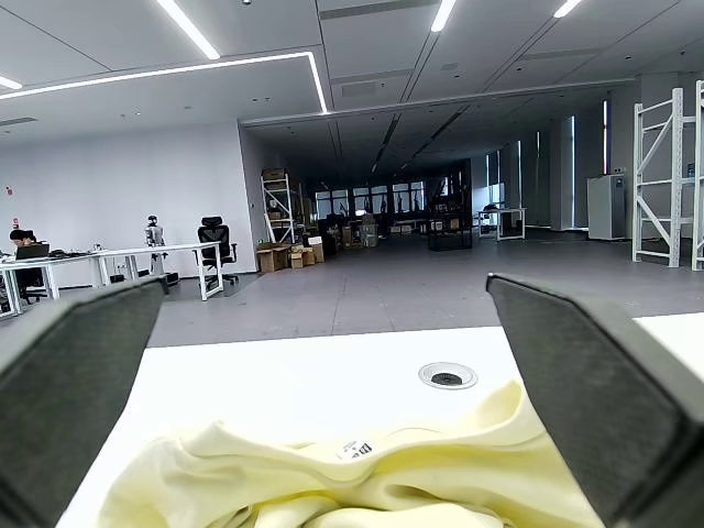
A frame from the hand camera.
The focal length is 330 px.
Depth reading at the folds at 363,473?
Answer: 21 cm
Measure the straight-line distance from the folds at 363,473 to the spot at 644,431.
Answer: 19 cm
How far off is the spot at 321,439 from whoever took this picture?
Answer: 28 cm
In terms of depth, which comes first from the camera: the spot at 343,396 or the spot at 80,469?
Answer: the spot at 80,469
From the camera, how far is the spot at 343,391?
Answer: 37 cm
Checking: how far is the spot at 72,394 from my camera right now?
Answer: 7 cm
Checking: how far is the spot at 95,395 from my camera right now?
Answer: 7 cm
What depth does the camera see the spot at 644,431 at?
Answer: 5 cm
